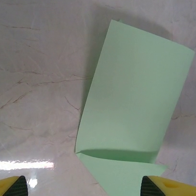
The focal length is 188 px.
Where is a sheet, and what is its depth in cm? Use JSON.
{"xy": [134, 95], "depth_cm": 17.2}
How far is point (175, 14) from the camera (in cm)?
18.4
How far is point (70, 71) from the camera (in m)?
0.135
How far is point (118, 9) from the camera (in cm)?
14.4
